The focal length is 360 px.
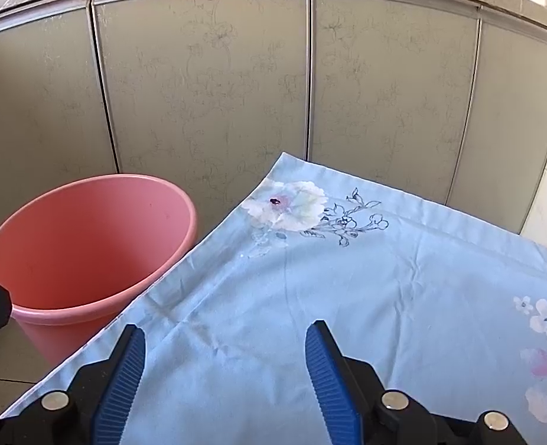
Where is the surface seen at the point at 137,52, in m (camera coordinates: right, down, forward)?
(-0.236, -0.312, 0.574)

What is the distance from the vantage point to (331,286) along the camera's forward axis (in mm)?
281

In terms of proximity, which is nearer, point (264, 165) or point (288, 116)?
point (288, 116)

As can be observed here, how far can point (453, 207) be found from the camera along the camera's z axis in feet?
2.95

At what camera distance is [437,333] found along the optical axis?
0.803 ft

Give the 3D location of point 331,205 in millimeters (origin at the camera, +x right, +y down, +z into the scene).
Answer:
(59, -17, 364)

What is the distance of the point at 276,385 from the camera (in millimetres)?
210

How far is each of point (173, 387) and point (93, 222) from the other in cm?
28.2

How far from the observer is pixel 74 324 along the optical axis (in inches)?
9.15

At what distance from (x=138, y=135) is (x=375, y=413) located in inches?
27.29

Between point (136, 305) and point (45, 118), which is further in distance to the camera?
point (45, 118)

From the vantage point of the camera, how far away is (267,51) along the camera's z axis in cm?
61.6

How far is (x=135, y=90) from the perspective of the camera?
615 millimetres

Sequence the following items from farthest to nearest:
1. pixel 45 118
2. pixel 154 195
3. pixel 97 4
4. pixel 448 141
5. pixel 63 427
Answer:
pixel 448 141 → pixel 45 118 → pixel 97 4 → pixel 154 195 → pixel 63 427

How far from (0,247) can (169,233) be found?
19.3cm

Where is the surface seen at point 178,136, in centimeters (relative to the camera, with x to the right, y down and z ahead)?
(-18.4, -17.1, 68.3)

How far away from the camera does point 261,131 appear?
707mm

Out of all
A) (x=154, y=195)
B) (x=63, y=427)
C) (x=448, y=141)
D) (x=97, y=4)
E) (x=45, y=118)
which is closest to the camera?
(x=63, y=427)

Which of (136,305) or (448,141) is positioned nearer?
(136,305)

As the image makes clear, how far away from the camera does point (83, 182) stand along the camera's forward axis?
38.5 centimetres

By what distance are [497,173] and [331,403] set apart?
0.99 m

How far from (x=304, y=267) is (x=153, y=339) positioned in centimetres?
13.4

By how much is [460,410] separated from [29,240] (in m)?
0.44
